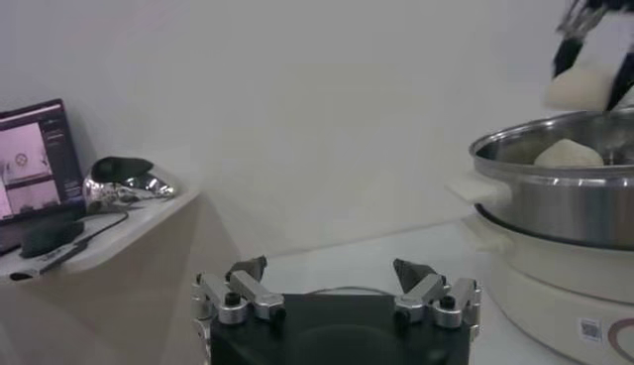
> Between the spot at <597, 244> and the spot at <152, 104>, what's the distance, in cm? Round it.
roughly 77 centimeters
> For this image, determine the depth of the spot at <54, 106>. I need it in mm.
roughly 692 millimeters
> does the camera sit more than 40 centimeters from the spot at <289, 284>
yes
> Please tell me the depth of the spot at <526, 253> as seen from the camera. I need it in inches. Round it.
roughly 13 inches
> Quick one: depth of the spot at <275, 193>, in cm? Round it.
roughly 74 centimeters
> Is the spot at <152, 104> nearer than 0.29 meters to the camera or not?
no
